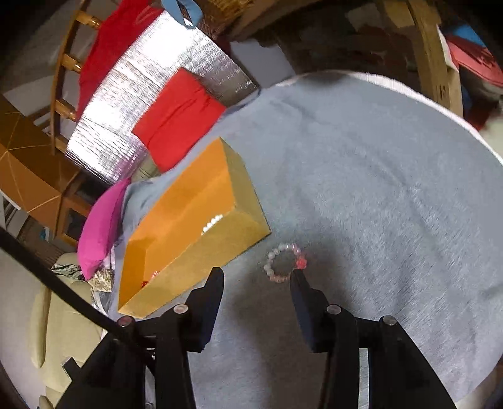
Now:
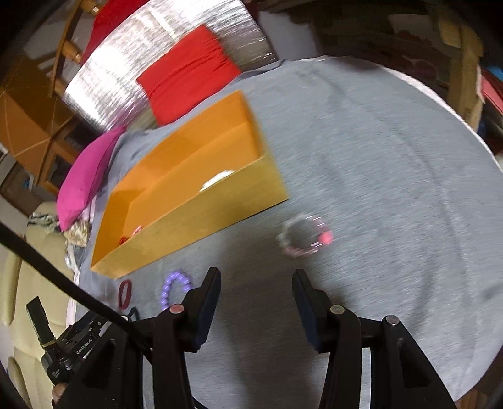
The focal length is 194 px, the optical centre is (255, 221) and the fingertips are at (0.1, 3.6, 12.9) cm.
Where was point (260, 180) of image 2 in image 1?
[243, 221]
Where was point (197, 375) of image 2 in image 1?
[212, 389]
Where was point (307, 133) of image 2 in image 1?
[283, 166]
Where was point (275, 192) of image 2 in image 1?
[259, 228]
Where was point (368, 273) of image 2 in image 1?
[342, 288]
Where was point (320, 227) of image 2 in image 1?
[298, 254]
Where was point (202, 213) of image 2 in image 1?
[204, 253]
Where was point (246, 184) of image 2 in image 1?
[234, 225]
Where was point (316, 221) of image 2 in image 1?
[294, 249]
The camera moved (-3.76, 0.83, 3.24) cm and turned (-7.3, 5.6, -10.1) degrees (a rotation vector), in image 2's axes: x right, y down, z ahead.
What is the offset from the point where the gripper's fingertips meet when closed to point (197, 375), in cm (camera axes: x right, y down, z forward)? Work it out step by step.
In image 1: (212, 389)
Lens distortion: too large to triangulate
Depth ≈ 14.6 cm
Right of the camera ≈ -5.9 cm
Down from the camera ≈ 15.8 cm
Offset = (right, down, depth) - fingertips = (-5.9, 15.8, 14.6) - (0.1, 3.6, 12.9) = (-6.0, 12.2, 1.7) cm
Would the fingertips close on that exact spot? no
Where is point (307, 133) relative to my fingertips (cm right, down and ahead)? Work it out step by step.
In image 1: (283, 166)
Lens distortion: too large to triangulate
Depth ≈ 22.8 cm
Right of the camera ≈ 6.9 cm
Down from the camera ≈ -11.5 cm
Offset = (right, down, depth) - fingertips = (6.9, -11.5, 22.8) - (0.1, 3.6, 12.9) = (6.8, -15.1, 9.9) cm
Would the fingertips close on that exact spot? no
